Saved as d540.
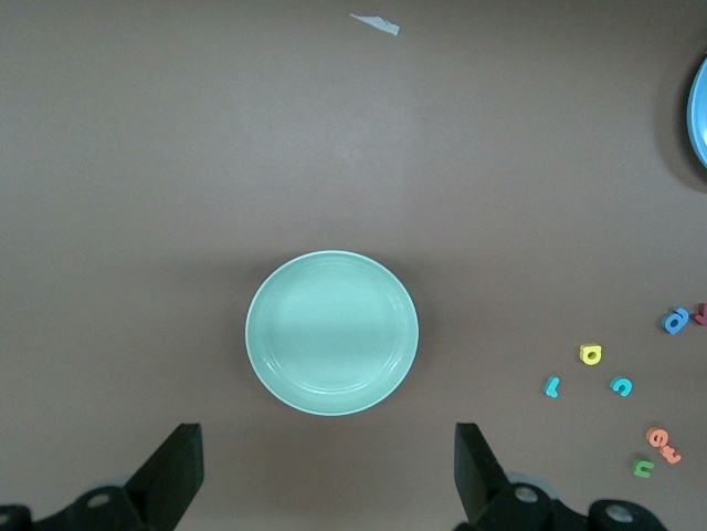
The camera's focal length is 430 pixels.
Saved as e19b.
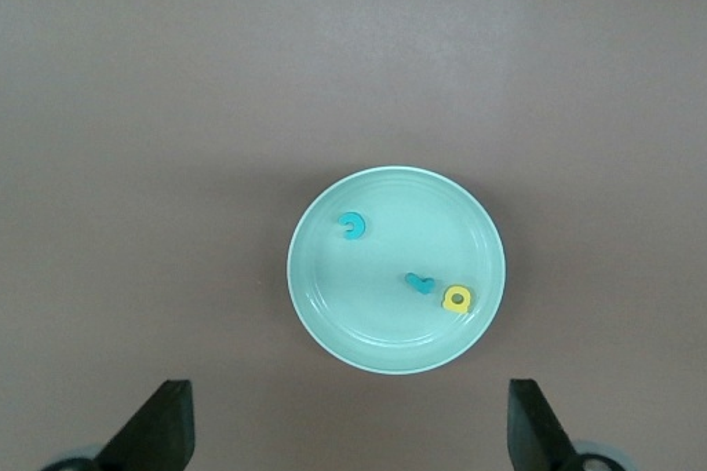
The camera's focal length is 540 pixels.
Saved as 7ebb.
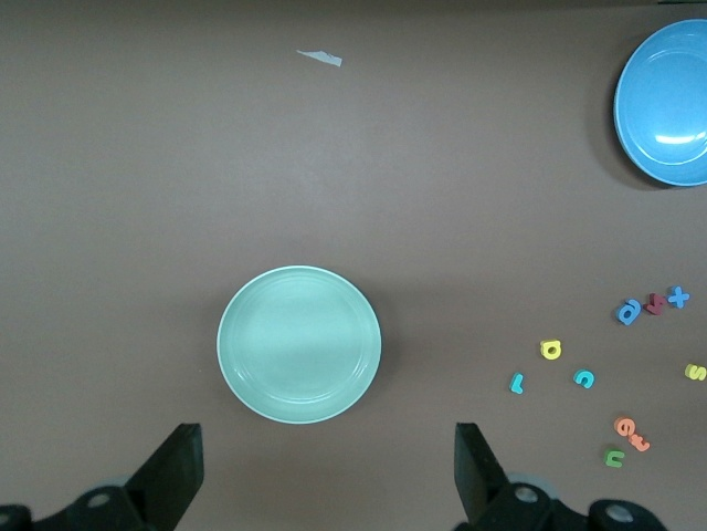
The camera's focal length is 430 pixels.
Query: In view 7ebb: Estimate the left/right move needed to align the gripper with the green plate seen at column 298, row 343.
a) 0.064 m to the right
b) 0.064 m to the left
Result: b
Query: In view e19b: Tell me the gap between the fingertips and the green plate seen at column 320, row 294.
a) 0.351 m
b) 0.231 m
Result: a
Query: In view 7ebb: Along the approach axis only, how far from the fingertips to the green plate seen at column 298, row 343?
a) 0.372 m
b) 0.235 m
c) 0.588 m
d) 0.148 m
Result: a
